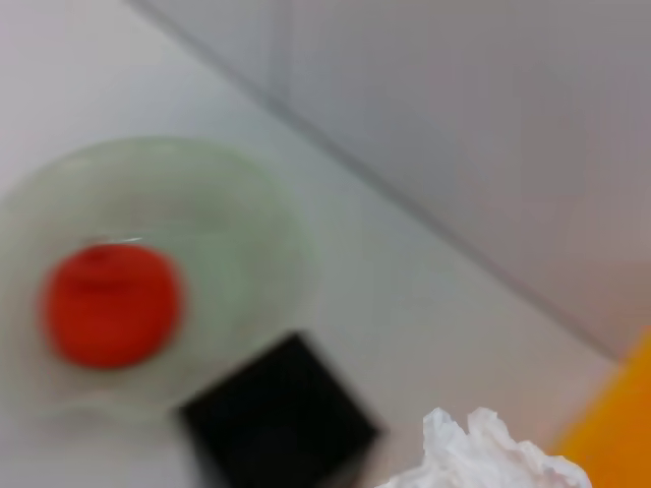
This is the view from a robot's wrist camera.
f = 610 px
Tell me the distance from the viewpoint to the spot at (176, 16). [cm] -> about 63.5 cm
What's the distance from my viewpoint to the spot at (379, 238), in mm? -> about 486 mm
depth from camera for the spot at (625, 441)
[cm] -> about 37.4 cm
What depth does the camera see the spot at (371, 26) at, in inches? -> about 17.1 in
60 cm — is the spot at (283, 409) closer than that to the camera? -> yes
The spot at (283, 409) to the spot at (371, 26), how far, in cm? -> about 27.3 cm
